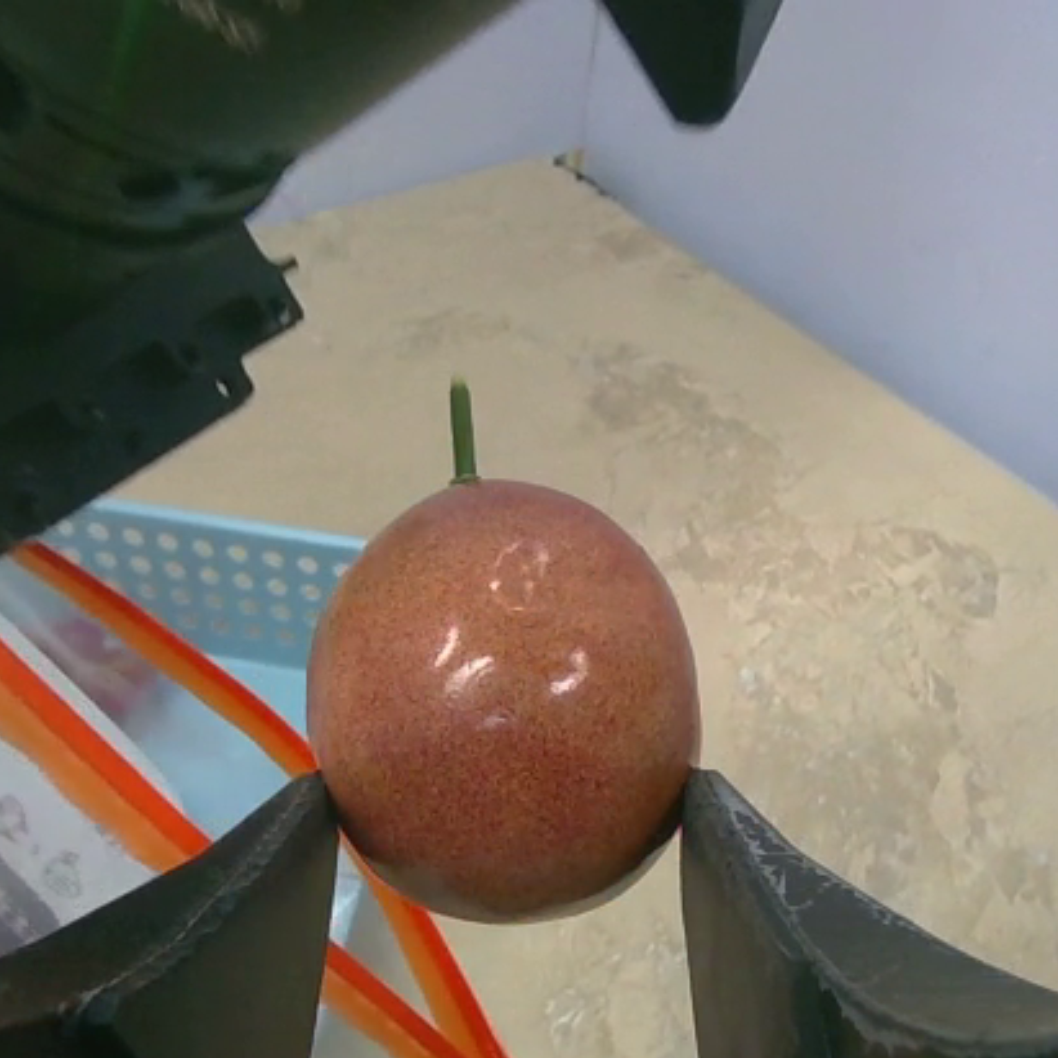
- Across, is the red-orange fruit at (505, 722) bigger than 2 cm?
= yep
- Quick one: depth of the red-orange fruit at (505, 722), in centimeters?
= 12.1
